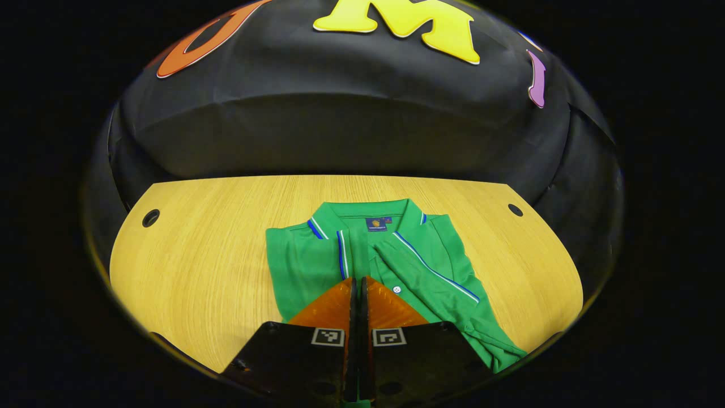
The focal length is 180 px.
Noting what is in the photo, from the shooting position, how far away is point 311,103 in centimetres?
24.0

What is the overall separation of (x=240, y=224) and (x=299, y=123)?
0.203 m

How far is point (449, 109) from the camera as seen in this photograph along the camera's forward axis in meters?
0.272

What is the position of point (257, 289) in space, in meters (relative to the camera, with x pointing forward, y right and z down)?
(0.143, -0.106, 0.095)

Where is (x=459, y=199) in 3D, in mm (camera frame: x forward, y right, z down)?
(329, 194, -18)

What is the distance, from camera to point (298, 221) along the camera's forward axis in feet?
0.761

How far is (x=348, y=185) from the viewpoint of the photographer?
315 mm

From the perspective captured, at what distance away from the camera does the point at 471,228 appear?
261 mm

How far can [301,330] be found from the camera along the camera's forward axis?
0.199 feet

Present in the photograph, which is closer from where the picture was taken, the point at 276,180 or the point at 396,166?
the point at 276,180

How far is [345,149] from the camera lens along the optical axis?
0.315m

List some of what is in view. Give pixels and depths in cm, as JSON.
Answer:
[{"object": "small dark blue label", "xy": [377, 224], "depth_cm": 24.7}]

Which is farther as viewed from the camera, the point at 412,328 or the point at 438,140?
the point at 438,140

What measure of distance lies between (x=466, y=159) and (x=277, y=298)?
46.5 cm

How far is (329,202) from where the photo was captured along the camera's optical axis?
0.856 ft

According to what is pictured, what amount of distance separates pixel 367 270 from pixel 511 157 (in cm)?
53.9

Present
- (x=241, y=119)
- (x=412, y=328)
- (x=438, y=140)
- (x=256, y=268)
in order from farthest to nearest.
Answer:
1. (x=438, y=140)
2. (x=241, y=119)
3. (x=256, y=268)
4. (x=412, y=328)

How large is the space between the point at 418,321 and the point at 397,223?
18.2 centimetres
